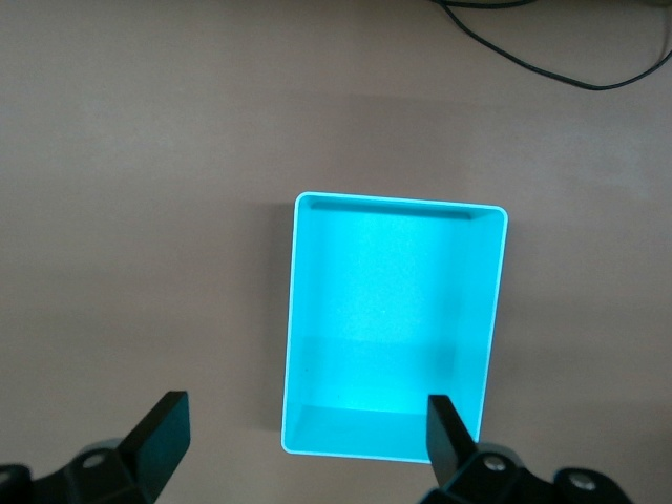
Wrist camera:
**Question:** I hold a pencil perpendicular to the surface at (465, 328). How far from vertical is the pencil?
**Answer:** About 88°.

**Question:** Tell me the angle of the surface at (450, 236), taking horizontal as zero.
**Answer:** About 3°.

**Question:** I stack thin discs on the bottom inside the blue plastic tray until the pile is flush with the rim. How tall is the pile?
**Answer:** About 11 cm.

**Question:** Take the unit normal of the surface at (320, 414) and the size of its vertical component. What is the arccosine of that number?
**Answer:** About 87°.

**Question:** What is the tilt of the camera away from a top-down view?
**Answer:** About 6°.

